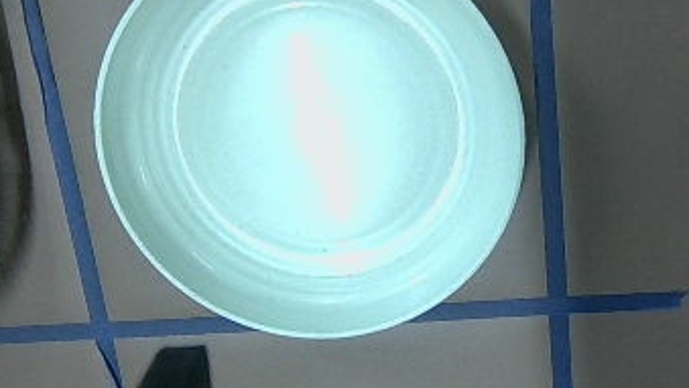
What is the distance that the fingertips are from the plate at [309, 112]?
A) 141 millimetres B) 32 millimetres C) 67 millimetres D) 298 millimetres
-> D
